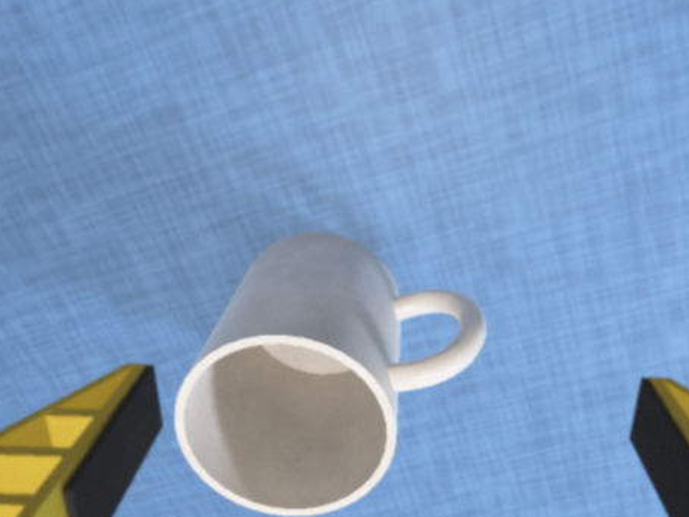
The distance from the camera to the mug at (301, 398) is 298 mm.
Straight-line distance, the mug at (301, 398) to the spot at pixel (493, 431): 104 mm.
Of the spot at pixel (293, 489) and the spot at pixel (493, 431), the one farther from the camera is the spot at pixel (493, 431).
From where the picture was taken, the spot at pixel (236, 70) is about 267 mm away.
In this image, the depth of the spot at pixel (452, 114) is roughly 264 mm.
The range from the camera to the spot at pixel (275, 254) is 277 mm.
